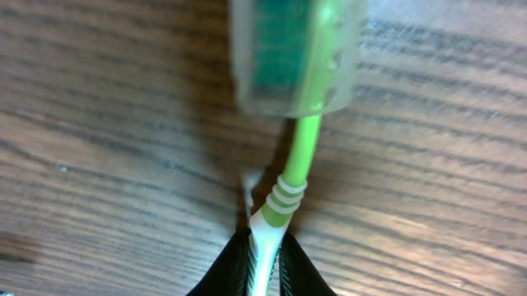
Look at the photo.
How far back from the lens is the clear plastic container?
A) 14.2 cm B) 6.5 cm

B) 6.5 cm

